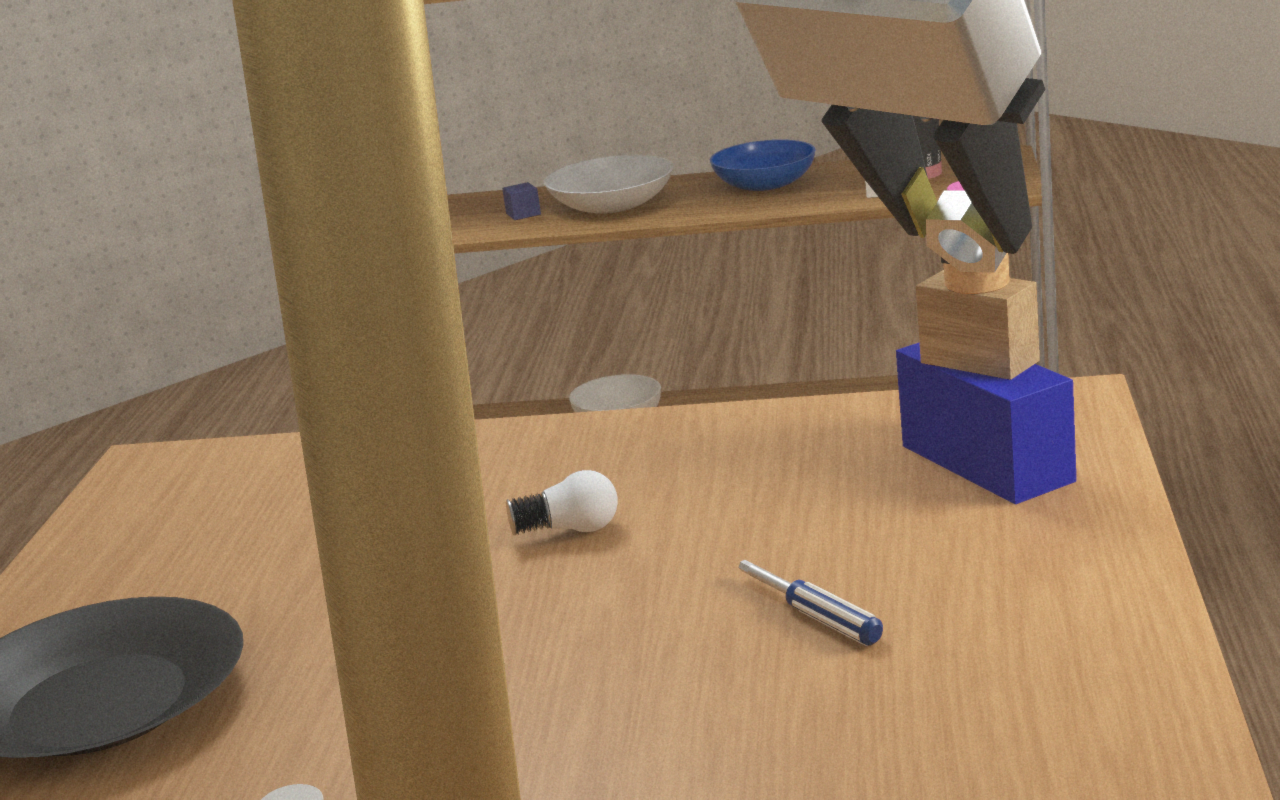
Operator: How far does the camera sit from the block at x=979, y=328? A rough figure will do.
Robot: 4 feet
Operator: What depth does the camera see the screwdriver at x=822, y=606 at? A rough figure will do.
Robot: 4 feet
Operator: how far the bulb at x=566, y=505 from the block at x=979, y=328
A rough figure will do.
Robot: 1 foot
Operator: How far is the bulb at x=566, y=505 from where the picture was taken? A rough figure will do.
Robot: 4 feet
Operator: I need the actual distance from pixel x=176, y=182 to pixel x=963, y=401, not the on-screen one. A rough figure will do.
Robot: 9 feet
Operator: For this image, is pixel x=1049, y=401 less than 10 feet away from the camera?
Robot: Yes
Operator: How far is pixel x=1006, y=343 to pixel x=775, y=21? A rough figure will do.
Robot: 2 feet
